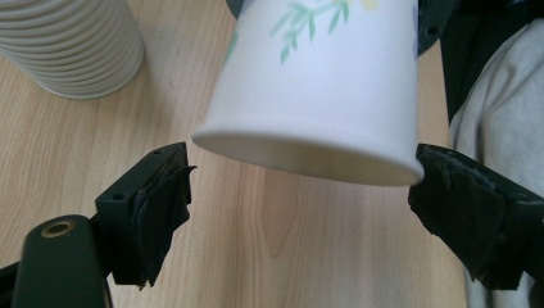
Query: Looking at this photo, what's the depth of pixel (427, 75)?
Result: ~21.8cm
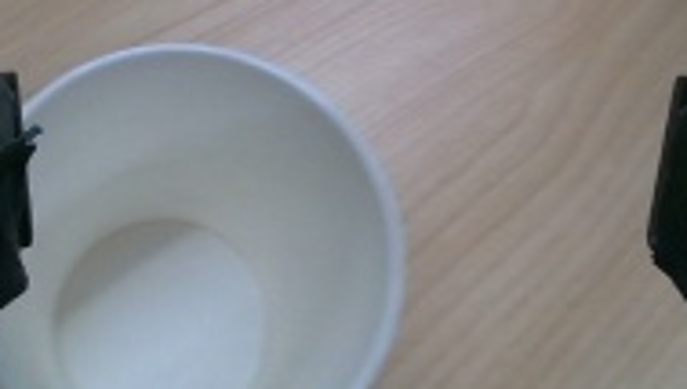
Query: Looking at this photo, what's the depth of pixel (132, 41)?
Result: ~22.2cm
